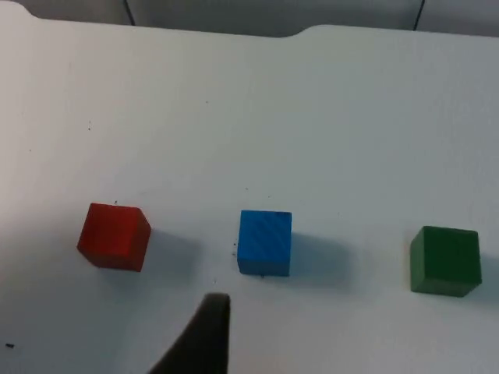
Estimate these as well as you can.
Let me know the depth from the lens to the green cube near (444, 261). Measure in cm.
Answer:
42.3 centimetres, roughly.
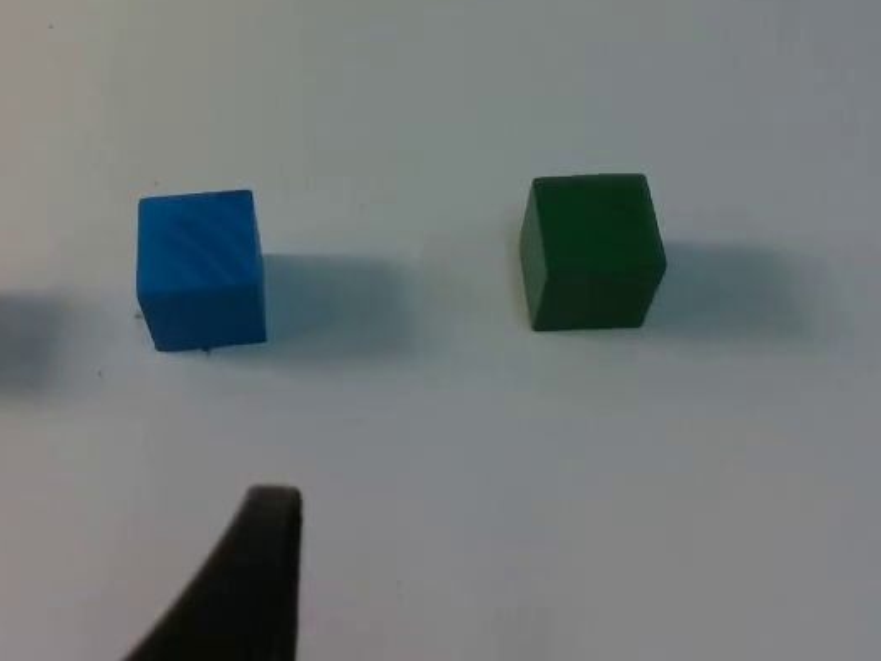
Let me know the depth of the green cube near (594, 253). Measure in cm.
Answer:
41.9 centimetres, roughly.
